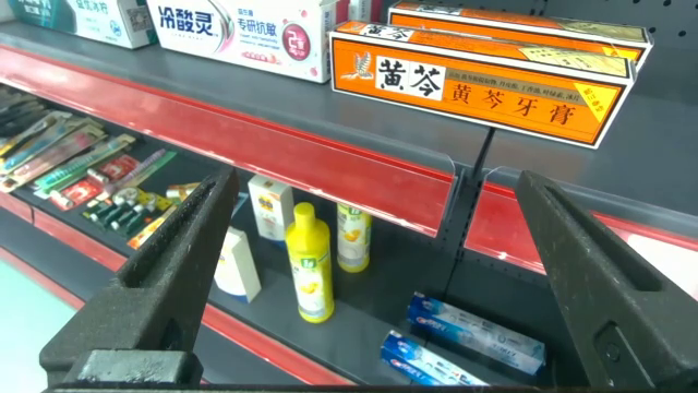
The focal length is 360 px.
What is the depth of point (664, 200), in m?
0.19
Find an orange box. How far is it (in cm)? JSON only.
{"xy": [614, 39], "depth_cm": 24.9}
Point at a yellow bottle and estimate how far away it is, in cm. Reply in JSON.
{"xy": [309, 230], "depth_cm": 46.2}
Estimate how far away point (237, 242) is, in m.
0.53
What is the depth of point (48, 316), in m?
1.04
